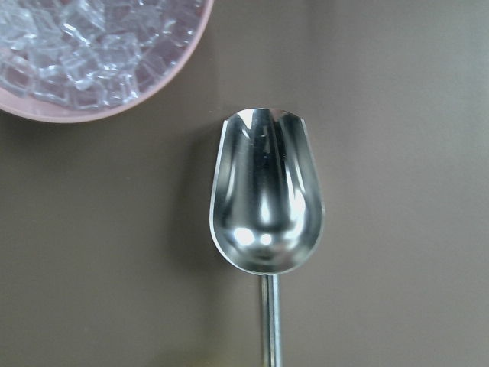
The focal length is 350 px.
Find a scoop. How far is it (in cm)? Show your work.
Position in the image: (267, 210)
Edge pixels: (211, 232), (317, 241)
Span in the image = √((317 - 211)² + (241 - 232)²) = 106 px
True span ≈ 9.5 cm
Distance = focal length × true span / span in the image = 350 × 9.5 / 106 = 31.4 cm
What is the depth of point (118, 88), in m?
0.28
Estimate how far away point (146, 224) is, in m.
0.34
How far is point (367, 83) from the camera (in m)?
0.33
